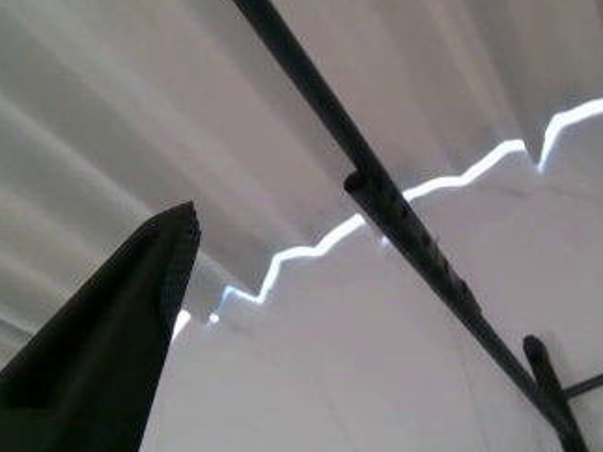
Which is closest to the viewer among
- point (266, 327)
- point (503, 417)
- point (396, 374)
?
point (503, 417)

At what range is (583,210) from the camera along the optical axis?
1.220 metres

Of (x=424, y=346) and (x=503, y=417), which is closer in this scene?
(x=503, y=417)

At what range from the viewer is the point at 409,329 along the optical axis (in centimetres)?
130.0

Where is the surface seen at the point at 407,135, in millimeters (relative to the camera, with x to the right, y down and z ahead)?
(245, -207, 1381)

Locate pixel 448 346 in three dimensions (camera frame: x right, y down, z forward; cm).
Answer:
(30.3, 24.8, 122.2)

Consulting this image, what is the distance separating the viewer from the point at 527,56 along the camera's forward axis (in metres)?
1.248

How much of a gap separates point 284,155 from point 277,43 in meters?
0.898

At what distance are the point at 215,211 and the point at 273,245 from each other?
19.0cm

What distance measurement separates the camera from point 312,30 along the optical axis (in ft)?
3.819

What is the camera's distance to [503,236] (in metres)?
1.297

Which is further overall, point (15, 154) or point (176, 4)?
point (15, 154)

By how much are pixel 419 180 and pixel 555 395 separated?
636 mm

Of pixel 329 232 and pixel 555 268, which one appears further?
pixel 329 232

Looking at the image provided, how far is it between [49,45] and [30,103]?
12.1cm

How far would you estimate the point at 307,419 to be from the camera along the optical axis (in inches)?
51.73

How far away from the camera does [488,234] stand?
1.322 metres

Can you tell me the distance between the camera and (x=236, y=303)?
1.641 metres

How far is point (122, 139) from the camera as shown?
1298mm

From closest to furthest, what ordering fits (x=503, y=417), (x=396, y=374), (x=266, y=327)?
(x=503, y=417), (x=396, y=374), (x=266, y=327)

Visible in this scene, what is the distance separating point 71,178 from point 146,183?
14.6cm

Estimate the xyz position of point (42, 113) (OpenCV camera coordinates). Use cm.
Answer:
(-48.2, -21.2, 121.4)

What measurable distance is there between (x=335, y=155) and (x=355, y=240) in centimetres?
28.6
